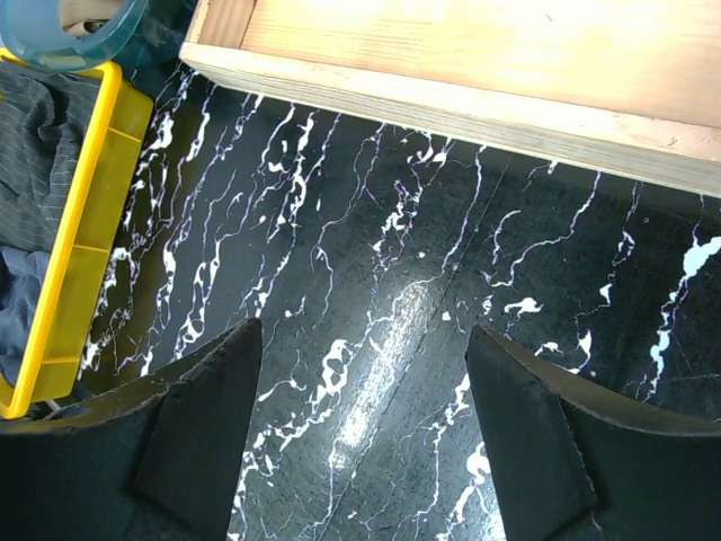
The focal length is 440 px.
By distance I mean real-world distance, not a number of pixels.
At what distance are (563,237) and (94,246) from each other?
0.451 m

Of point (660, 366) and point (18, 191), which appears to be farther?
point (18, 191)

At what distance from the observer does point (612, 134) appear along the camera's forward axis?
0.233m

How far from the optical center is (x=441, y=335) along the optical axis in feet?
1.032

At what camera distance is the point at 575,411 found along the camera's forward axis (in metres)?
0.075

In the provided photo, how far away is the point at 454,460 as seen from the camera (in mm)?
301

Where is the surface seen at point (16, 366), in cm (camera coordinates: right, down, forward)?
(-39.2, 10.3, 49.0)

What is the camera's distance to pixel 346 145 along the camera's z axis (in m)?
0.367

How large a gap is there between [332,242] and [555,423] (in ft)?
0.965

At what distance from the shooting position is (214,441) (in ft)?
0.343

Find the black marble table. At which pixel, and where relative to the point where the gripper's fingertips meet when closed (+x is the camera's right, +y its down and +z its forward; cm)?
[372,283], offset (0.7, -1.3, 19.3)

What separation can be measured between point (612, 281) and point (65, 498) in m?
0.288

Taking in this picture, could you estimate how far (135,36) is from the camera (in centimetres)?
42.3

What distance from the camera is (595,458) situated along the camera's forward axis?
66 millimetres

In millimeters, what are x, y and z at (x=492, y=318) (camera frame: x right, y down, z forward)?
(87, 29, 300)

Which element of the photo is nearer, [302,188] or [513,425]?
[513,425]

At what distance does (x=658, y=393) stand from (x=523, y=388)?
0.214 meters

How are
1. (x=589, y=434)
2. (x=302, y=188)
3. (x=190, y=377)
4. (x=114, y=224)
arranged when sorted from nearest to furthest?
1. (x=589, y=434)
2. (x=190, y=377)
3. (x=302, y=188)
4. (x=114, y=224)
